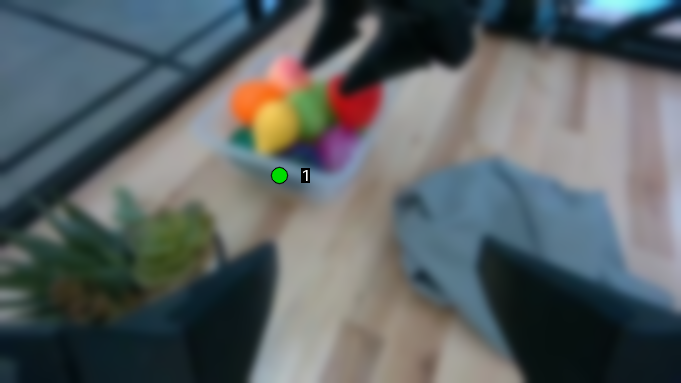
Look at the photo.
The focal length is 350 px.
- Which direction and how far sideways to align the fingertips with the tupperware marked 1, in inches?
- Probably 2.7 inches left.
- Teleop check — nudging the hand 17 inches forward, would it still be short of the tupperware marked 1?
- No.
